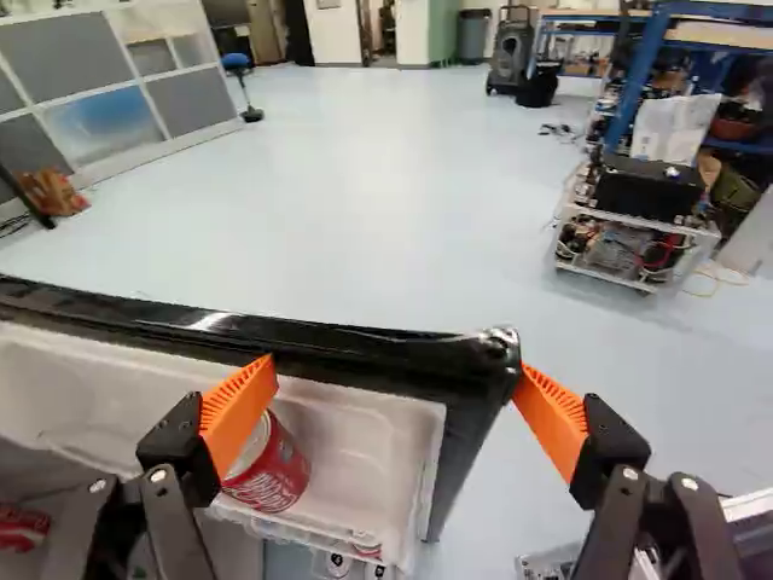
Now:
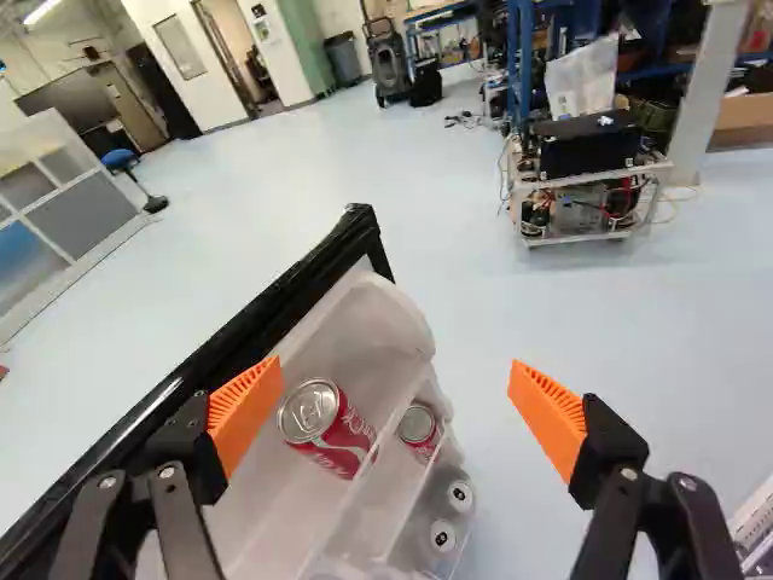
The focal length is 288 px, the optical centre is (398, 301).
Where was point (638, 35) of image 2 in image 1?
[758, 108]
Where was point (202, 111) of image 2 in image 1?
[322, 43]
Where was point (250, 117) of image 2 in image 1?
[363, 64]
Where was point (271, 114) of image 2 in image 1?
[383, 66]
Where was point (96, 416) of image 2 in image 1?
[147, 264]
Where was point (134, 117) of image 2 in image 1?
[262, 29]
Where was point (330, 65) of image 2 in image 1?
[456, 37]
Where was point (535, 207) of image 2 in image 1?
[577, 233]
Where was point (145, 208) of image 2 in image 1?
[242, 115]
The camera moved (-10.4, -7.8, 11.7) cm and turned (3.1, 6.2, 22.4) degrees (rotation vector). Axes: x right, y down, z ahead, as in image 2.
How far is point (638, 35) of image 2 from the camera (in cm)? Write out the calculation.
Same point in image 1: (758, 108)
Lens distortion: too large to triangulate
Depth by eye ~ 150.4 cm
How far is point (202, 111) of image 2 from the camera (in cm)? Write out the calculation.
Same point in image 1: (322, 43)
Lens distortion: small
Without the rotation = (322, 43) rotated by (-3.1, -6.2, -22.4) degrees = (200, 111)
Parallax in x = 200 - 202 = -2 px, too small to triangulate
Depth by eye ~ 593.8 cm
